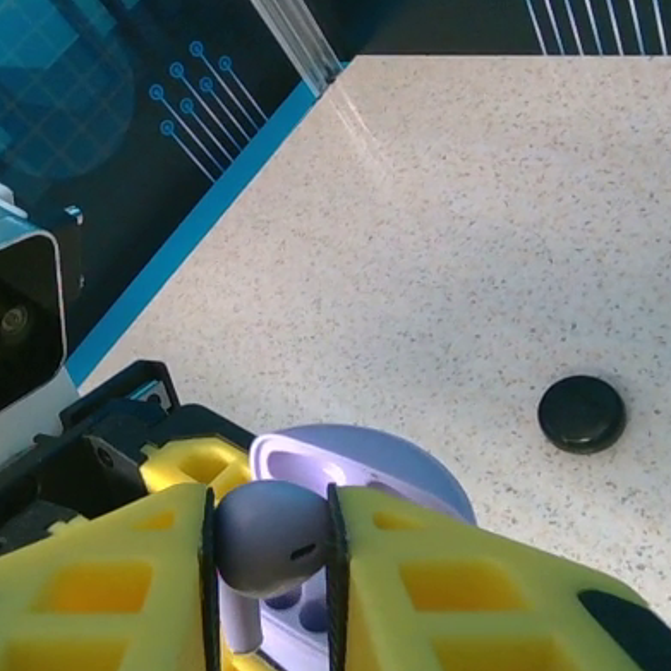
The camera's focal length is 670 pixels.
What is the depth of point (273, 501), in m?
0.084
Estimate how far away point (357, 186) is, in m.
0.677
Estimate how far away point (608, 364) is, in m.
0.422
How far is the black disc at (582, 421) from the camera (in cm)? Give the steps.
Real span ≈ 4.6 cm
Endpoints: (582, 376), (582, 453)
Apparent span = 453 − 376 = 77 px
Depth = focal length × real span ÷ apparent span = 670 × 4.6 ÷ 77 = 40.0 cm
